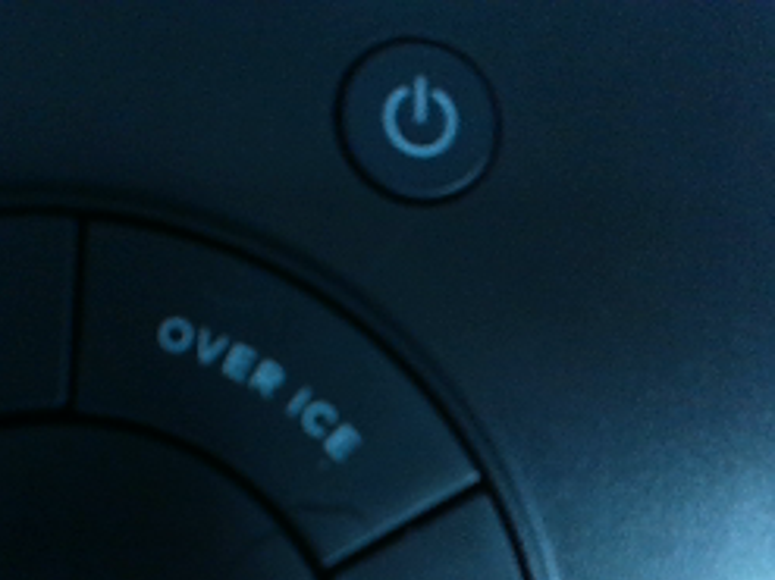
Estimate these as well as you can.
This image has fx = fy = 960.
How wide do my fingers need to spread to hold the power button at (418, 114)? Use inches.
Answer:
0.5 inches
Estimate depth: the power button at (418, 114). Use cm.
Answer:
7.0 centimetres
